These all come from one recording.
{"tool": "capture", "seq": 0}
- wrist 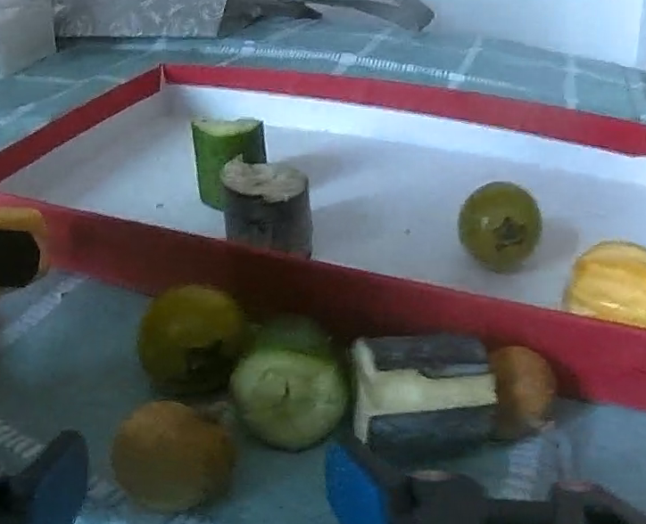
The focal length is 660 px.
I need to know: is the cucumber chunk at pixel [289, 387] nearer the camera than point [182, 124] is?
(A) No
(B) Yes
B
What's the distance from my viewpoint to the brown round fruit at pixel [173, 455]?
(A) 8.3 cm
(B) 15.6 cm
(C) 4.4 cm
B
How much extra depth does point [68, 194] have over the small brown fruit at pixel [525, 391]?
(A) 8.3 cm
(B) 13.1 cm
B
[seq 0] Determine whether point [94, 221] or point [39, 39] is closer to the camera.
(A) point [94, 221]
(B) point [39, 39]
A
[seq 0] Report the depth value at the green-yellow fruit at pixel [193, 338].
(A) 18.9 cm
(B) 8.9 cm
A
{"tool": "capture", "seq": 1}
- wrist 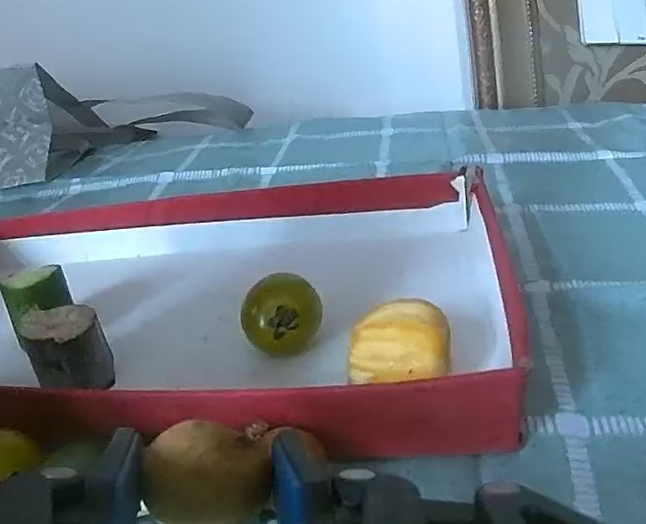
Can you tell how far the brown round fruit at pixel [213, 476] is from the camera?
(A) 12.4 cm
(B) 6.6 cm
A
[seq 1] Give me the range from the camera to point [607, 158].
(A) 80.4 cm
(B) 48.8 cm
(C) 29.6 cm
B
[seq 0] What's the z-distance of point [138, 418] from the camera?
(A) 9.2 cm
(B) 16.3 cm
B
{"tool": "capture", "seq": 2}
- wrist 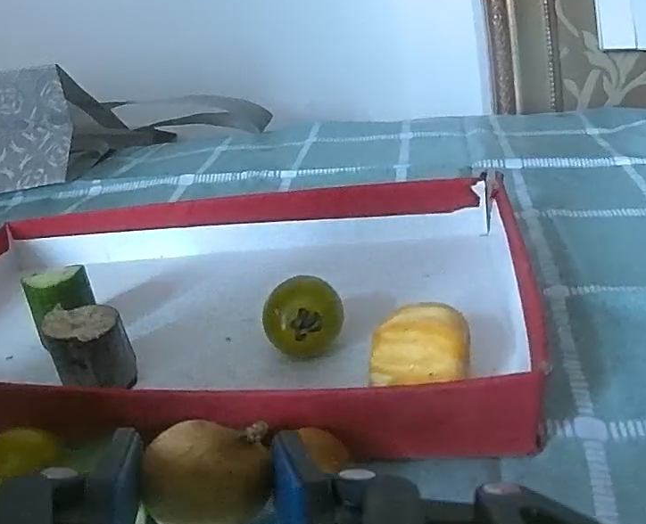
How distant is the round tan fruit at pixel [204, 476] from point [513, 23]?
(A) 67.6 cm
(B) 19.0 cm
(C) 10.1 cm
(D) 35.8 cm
A
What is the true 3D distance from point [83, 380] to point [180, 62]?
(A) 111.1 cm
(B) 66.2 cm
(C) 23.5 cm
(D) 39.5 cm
B
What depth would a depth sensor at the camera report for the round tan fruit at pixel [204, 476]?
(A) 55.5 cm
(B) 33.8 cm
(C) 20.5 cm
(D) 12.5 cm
D
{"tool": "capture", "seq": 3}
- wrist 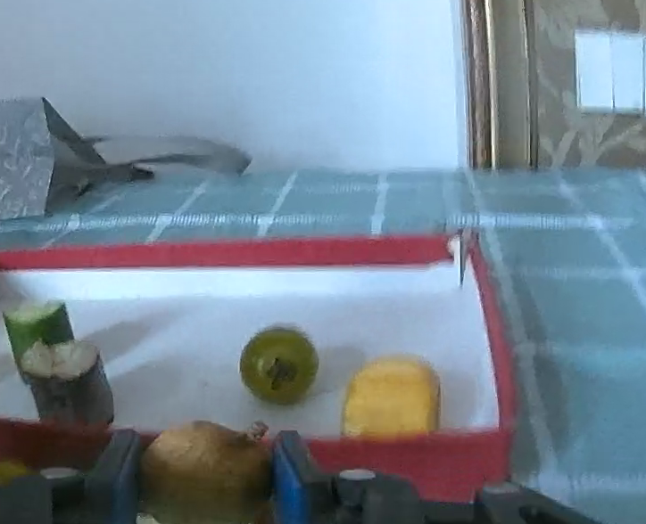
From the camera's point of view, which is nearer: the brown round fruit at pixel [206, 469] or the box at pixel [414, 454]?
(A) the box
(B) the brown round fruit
B
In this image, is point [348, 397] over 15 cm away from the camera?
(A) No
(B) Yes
B
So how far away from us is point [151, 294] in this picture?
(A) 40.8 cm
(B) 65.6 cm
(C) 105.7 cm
A
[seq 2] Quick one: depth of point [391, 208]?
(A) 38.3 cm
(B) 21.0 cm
A
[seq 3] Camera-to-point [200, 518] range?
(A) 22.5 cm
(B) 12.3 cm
B
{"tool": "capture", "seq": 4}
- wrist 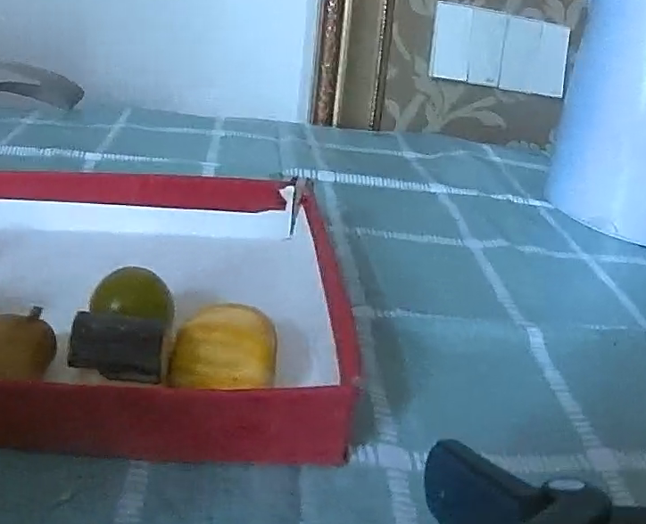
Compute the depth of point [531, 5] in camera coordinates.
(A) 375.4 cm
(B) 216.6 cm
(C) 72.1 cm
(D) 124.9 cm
C
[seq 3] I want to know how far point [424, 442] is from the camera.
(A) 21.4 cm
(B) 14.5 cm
A
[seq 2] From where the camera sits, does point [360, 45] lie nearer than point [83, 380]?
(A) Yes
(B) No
B
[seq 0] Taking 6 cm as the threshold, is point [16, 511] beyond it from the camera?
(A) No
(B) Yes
B
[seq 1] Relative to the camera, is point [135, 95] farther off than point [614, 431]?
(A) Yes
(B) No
A
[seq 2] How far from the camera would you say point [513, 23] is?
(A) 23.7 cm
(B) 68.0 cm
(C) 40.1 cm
B
